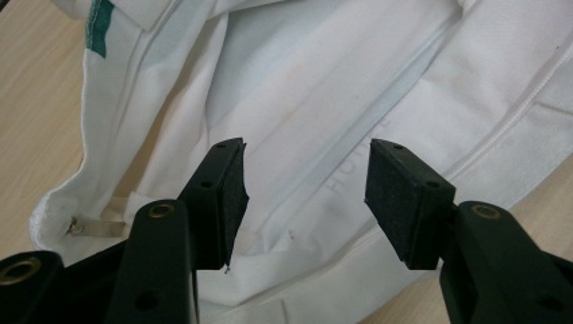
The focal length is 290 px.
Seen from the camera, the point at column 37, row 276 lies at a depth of 5.7cm.
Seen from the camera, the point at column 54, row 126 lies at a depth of 25.1cm.
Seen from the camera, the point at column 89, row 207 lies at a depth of 14.0cm.
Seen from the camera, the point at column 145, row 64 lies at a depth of 16.4cm.
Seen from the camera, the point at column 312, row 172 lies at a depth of 18.4cm.
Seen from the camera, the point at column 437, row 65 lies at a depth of 16.4cm.
